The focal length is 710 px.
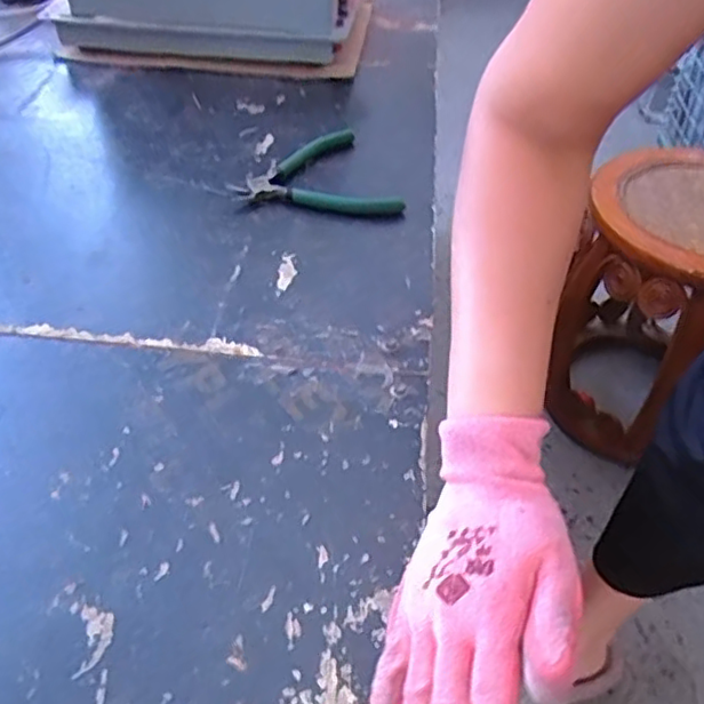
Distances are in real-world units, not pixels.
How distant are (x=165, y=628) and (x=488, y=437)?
191mm

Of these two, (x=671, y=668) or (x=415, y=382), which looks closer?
(x=415, y=382)

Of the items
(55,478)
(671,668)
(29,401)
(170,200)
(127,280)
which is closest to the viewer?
(55,478)

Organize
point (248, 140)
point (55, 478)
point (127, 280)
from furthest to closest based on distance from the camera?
point (248, 140)
point (127, 280)
point (55, 478)

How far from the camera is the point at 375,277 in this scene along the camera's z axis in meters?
0.555

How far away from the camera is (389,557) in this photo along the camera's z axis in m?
0.388

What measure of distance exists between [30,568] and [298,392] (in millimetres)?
187

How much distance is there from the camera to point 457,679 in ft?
0.989

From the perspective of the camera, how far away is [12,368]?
0.482 m

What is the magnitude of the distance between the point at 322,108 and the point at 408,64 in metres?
0.131

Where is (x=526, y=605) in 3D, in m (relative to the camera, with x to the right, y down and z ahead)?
(0.075, 0.109, 0.307)

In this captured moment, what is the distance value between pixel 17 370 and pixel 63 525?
133 mm

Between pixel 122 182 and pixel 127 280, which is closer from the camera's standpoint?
pixel 127 280

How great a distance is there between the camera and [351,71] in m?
0.818

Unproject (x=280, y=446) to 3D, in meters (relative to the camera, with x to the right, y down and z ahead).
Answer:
(-0.044, 0.059, 0.441)

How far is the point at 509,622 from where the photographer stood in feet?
0.992

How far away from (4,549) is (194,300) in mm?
217

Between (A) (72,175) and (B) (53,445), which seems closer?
(B) (53,445)

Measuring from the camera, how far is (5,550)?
1.283ft

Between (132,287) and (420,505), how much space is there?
0.914 feet

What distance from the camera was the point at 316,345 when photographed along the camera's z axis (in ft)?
1.639

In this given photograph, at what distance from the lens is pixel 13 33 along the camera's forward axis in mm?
848

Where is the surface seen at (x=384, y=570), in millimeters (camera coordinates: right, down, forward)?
(17, 117, 381)
